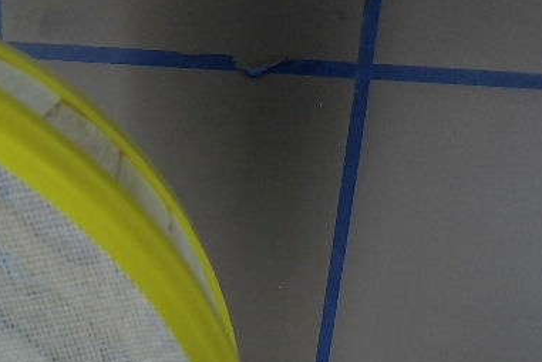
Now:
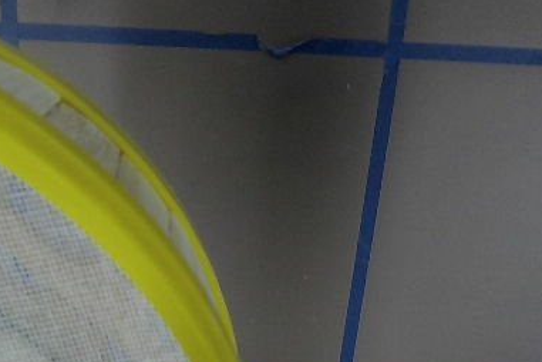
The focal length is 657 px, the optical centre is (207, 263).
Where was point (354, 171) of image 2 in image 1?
[328, 186]
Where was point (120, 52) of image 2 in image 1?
[101, 70]
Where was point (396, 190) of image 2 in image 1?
[367, 204]
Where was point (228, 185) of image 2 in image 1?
[206, 199]
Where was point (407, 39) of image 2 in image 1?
[377, 61]
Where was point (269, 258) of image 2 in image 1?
[246, 269]
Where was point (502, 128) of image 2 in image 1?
[469, 146]
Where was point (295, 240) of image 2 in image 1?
[270, 252]
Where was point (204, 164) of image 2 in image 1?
[182, 178]
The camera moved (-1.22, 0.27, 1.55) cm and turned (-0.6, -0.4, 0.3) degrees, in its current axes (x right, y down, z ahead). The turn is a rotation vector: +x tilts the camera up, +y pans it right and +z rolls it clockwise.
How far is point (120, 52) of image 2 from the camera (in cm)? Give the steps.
In image 1: (101, 70)
Lens distortion: small
Corrected for the turn = (101, 70) rotated by (0.6, 0.4, -0.3) degrees = (104, 63)
Shift in x = 104 - 120 = -16 px
Pixels from centre = 104 - 207 = -103 px
Depth = (focal length × move right - pixels from centre × move ahead) / shift = (657 × (-1.22) - (-103) × 1.55) / (-16) = (-801.54 - (-159.65)) / (-16) = -641.89 / (-16) = 40.1 cm
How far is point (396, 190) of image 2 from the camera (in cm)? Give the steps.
In image 1: (367, 204)
Lens distortion: small
Corrected for the turn = (367, 204) rotated by (0.6, 0.4, -0.3) degrees = (372, 196)
Shift in x = 372 - 396 = -24 px
Pixels from centre = 372 - 207 = 165 px
Depth = (focal length × move right - pixels from centre × move ahead) / shift = (657 × (-1.22) - 165 × 1.55) / (-24) = (-801.54 - 255.75) / (-24) = -1057.29 / (-24) = 44.1 cm
